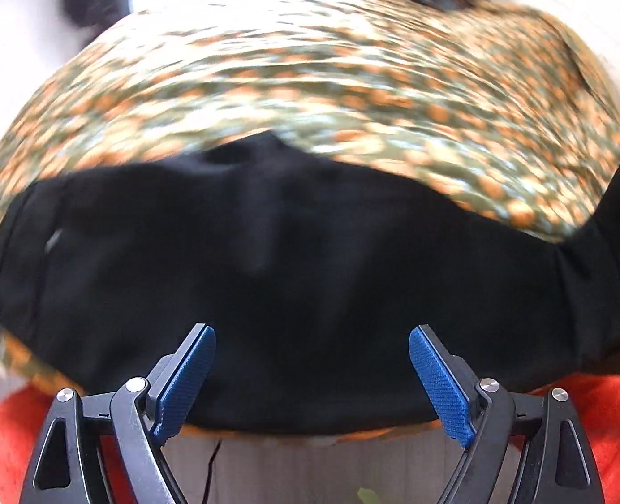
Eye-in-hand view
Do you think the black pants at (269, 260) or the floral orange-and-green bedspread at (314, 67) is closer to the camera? The black pants is closest.
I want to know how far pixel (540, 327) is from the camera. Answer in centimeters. That's 20.5 cm.
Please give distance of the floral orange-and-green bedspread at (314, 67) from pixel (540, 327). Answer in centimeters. 48.5 cm or so.
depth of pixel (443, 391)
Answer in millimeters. 74 mm, roughly.
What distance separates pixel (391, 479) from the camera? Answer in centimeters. It's roughly 49.1 cm from the lens.
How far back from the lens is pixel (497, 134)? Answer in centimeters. Somewhere near 39.6 cm.
